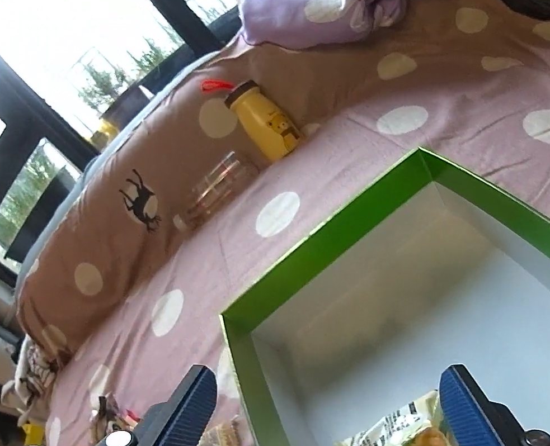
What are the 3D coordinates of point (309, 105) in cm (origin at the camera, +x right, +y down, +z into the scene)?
(5.1, -19.5, 55.0)

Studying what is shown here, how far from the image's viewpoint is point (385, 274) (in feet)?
0.887

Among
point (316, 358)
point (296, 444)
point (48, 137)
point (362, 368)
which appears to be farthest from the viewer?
point (48, 137)

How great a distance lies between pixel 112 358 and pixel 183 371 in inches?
8.36

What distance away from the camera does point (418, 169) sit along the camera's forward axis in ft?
0.809

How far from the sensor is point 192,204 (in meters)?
0.583

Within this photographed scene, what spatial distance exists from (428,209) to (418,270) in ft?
0.173

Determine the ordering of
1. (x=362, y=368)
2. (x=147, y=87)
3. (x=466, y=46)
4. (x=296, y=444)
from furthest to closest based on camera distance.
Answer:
(x=147, y=87)
(x=466, y=46)
(x=362, y=368)
(x=296, y=444)

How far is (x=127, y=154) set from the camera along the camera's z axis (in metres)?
0.591

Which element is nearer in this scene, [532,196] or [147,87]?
[532,196]

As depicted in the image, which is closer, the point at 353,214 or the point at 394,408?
the point at 394,408

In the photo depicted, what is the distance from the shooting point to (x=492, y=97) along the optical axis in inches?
13.51

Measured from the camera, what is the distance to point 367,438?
0.532 feet

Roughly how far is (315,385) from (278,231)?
0.664 ft

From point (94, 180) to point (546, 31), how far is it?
853mm

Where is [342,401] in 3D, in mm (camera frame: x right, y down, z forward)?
(46, 127, 220)

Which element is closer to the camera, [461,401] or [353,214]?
[461,401]

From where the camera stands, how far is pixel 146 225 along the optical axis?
61.1 centimetres

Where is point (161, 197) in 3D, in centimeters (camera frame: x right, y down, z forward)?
(-20.4, -5.0, 59.9)

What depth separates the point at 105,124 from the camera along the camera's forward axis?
1.186 metres

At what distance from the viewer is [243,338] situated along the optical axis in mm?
256

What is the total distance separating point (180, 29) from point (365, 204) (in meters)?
1.102

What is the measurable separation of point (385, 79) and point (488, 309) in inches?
17.46
